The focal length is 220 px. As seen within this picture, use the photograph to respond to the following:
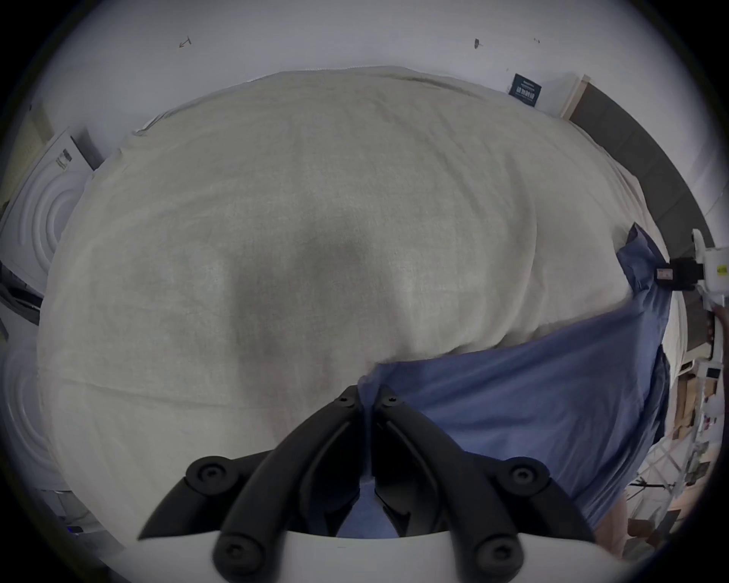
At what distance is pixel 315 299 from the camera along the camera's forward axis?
14.2 cm

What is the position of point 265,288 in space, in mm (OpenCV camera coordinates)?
(-70, -3, 142)

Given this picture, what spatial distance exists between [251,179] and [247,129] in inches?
5.51

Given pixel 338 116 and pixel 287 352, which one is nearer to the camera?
pixel 287 352

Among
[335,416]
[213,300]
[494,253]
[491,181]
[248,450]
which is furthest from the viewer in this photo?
[491,181]

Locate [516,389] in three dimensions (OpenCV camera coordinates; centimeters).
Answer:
(10.6, 6.9, 11.8)

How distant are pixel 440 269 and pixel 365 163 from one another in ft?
0.43

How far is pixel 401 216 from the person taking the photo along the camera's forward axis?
0.558 feet

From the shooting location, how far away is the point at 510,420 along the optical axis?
11.0 centimetres

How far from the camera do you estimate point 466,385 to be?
0.12m

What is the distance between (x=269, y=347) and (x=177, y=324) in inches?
3.42

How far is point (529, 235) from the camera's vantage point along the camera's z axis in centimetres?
17.7

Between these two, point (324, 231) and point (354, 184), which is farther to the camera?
point (354, 184)

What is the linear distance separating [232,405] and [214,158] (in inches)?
11.06

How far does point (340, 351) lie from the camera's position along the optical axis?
0.430 feet

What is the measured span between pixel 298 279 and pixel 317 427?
0.335 ft

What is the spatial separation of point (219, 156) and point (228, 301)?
209 mm

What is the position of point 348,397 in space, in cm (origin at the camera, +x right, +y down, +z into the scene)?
(-0.8, 4.8, 9.2)

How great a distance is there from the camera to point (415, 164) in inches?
7.78

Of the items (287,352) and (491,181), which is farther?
(491,181)

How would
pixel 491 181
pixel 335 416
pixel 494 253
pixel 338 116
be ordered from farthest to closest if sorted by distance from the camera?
pixel 338 116, pixel 491 181, pixel 494 253, pixel 335 416

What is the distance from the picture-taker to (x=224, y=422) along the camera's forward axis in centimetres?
10.8

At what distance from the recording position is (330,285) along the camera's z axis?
0.15 m
